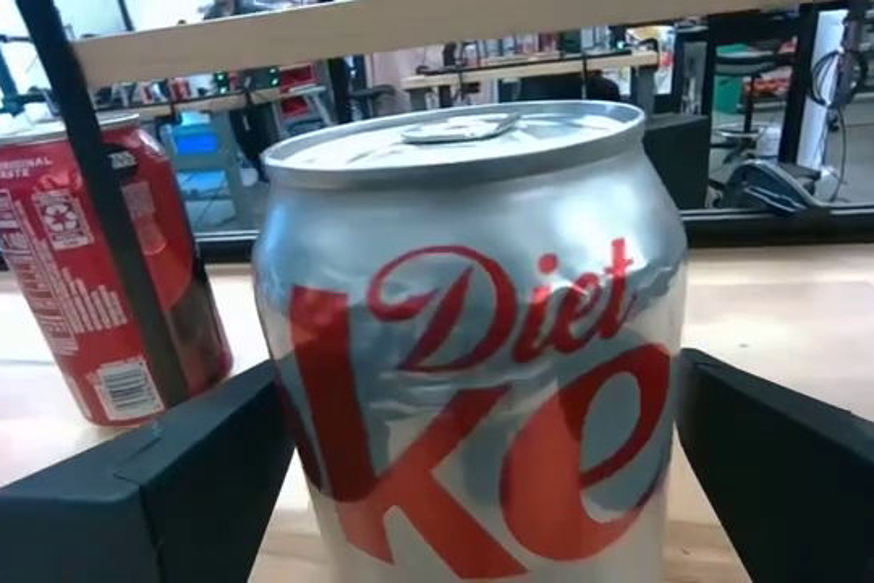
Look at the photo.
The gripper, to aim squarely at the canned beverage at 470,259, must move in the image up.
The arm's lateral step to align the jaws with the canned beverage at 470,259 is 8mm left.
